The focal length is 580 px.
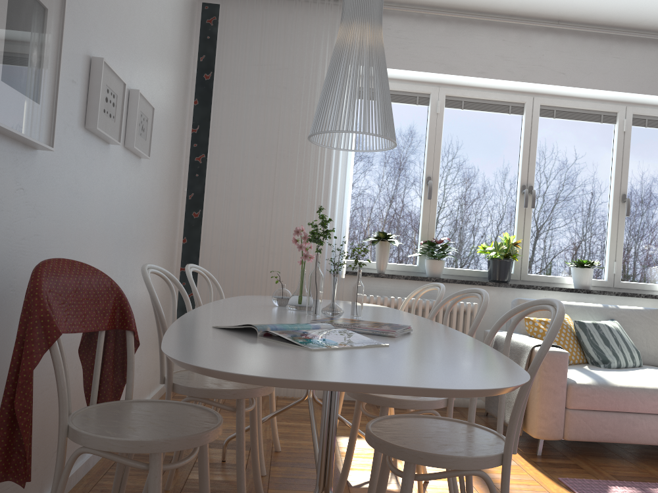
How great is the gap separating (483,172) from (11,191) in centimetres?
364

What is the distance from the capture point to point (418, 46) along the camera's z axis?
4335 millimetres

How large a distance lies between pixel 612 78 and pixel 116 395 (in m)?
4.20

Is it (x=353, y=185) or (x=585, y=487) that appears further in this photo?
(x=353, y=185)

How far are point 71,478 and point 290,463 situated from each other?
0.98m

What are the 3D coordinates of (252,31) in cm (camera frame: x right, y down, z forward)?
(-55, -153, 418)

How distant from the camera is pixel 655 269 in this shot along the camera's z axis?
4.67 m

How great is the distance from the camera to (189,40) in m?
4.04

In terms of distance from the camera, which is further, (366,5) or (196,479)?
(196,479)

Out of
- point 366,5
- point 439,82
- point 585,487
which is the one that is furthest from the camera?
point 439,82

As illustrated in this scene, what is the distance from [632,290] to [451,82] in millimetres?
2185

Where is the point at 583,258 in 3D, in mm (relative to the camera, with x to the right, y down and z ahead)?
(2026, 92, 4638)

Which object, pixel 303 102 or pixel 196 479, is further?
pixel 303 102

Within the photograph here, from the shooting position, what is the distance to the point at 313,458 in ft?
9.47

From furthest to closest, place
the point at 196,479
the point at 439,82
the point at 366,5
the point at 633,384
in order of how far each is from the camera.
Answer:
1. the point at 439,82
2. the point at 633,384
3. the point at 196,479
4. the point at 366,5

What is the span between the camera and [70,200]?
213 cm

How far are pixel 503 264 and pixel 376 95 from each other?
9.24 feet

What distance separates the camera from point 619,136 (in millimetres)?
4642

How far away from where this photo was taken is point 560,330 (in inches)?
145

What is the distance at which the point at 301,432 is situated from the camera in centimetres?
332

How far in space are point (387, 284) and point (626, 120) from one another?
7.66ft

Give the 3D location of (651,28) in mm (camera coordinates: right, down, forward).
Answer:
(2392, -1619, 4351)

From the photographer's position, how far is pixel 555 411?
3.16 metres
